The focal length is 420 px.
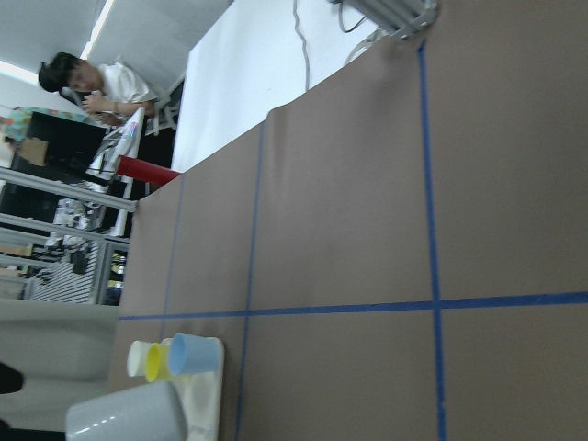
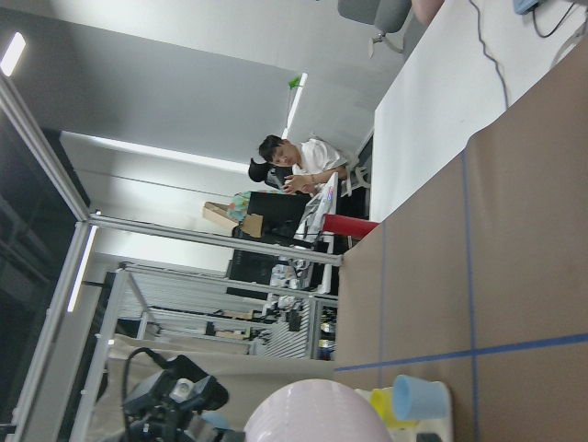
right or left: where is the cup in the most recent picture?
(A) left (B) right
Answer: B
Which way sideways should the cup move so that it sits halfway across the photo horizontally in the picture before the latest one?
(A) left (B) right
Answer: B
